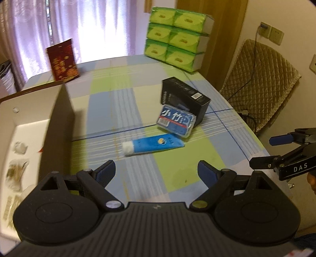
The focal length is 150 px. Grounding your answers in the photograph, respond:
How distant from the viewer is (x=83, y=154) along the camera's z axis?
0.287m

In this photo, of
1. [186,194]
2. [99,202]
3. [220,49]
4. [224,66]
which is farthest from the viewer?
[224,66]

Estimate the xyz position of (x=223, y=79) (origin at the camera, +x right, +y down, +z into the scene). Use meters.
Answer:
(0.462, -0.332, 0.915)

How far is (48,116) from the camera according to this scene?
1.064 feet

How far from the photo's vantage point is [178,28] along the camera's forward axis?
46.1cm

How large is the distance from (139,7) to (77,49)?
689 millimetres

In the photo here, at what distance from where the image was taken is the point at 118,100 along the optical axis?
41.9 cm

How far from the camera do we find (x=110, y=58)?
595mm

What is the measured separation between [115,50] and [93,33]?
0.945ft

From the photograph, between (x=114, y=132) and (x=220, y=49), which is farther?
(x=220, y=49)

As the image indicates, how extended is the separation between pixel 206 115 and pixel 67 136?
36.3 centimetres

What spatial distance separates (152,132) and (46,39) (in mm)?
1371

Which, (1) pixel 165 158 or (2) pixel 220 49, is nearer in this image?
(1) pixel 165 158

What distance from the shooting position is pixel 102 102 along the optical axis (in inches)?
15.97

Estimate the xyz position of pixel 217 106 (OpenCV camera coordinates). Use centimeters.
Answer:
(19.1, -6.3, 43.9)

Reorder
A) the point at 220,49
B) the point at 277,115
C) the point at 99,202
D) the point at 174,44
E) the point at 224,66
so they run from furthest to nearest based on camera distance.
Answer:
the point at 224,66 > the point at 220,49 > the point at 277,115 > the point at 174,44 > the point at 99,202

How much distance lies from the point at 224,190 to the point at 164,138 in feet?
0.849

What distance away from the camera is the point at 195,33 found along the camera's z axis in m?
0.437

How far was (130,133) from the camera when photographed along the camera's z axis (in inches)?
13.48

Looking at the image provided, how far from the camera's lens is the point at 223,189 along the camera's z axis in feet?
0.228

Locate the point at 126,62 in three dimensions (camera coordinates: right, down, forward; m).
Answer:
(-0.129, -0.267, 0.571)

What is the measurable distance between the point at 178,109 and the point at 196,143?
8.9 centimetres

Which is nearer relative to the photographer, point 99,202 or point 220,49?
point 99,202
